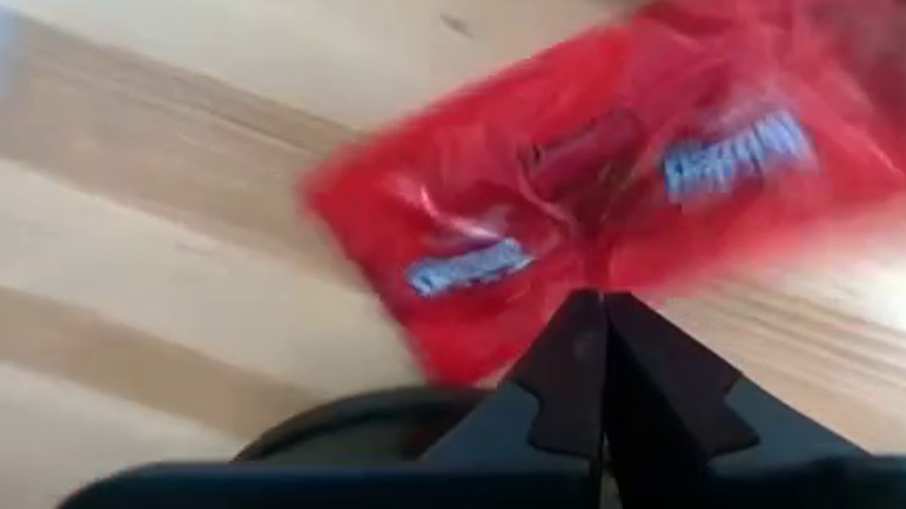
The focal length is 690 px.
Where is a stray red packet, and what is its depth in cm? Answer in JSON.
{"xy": [705, 130], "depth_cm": 13.5}
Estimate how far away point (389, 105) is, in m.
0.132
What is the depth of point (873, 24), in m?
0.134
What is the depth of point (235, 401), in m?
0.150
